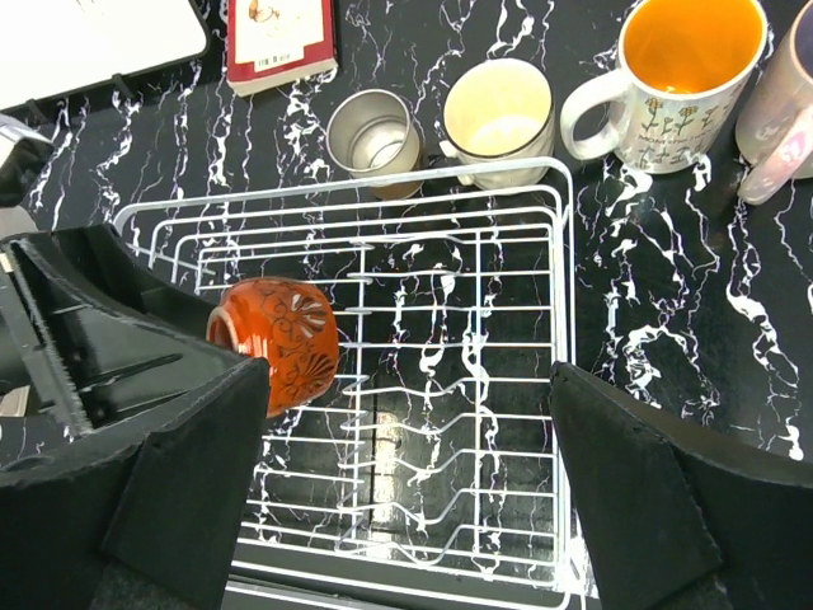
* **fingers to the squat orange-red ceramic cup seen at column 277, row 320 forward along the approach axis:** 3.6 in
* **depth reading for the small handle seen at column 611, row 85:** 13.4 in
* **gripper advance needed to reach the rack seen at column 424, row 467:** 3.8 in
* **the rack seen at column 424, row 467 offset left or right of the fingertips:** Right: 0.6 in
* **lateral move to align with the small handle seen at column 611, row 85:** Right: 5.6 in
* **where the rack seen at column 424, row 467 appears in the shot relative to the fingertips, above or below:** Below
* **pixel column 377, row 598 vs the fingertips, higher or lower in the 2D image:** Lower
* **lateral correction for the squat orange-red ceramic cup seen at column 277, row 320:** Left
